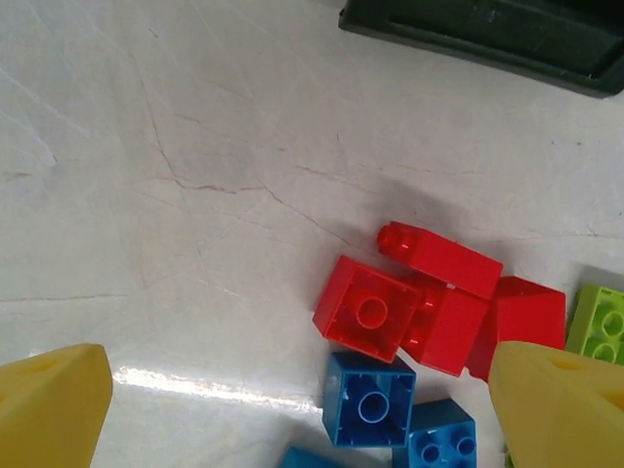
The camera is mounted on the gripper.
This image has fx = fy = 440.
Where should a robot be, left or right of the black rectangular plastic bin at column 558, row 6, to push it away from the side edge of the picture it's nearest?
Answer:
Right
In a NumPy image array indexed as img[row, col] with row 0 at the top, is the row index of the blue brick at column 368, row 392 smaller than that of the square red plastic brick at column 365, row 307?
Answer:
No
